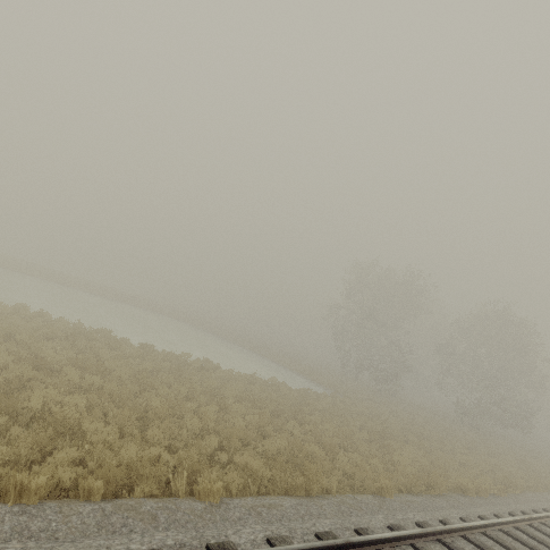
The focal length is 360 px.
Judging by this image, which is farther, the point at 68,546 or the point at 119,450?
the point at 119,450

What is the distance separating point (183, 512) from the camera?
5.68 metres

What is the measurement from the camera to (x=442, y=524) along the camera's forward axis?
847 centimetres

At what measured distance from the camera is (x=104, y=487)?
5692mm

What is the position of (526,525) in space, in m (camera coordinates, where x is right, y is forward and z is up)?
(7.35, 10.59, -7.37)

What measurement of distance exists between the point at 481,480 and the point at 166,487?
1283cm

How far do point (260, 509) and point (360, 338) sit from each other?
104ft

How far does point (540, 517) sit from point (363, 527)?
8481 millimetres

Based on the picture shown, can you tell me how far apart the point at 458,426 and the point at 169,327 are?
28393 mm

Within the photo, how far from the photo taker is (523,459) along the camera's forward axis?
24.3 m

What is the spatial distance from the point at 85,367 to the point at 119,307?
28312 millimetres

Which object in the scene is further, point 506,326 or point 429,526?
point 506,326

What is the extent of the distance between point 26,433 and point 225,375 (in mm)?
12473

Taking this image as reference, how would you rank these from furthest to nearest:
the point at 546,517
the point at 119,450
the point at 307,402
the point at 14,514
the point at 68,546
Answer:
the point at 307,402
the point at 546,517
the point at 119,450
the point at 14,514
the point at 68,546

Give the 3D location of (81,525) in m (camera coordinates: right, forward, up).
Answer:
(-2.54, 4.62, -3.30)

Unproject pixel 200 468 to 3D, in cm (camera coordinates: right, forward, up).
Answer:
(-157, 744, -407)

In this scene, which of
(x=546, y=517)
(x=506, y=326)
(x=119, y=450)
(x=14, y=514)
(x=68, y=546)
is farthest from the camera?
(x=506, y=326)

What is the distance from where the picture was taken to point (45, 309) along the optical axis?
78.2ft

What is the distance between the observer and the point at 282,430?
13.1m

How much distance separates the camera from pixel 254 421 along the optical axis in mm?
11825

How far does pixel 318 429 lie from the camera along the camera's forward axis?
14.5 meters

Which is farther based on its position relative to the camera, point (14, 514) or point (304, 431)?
point (304, 431)
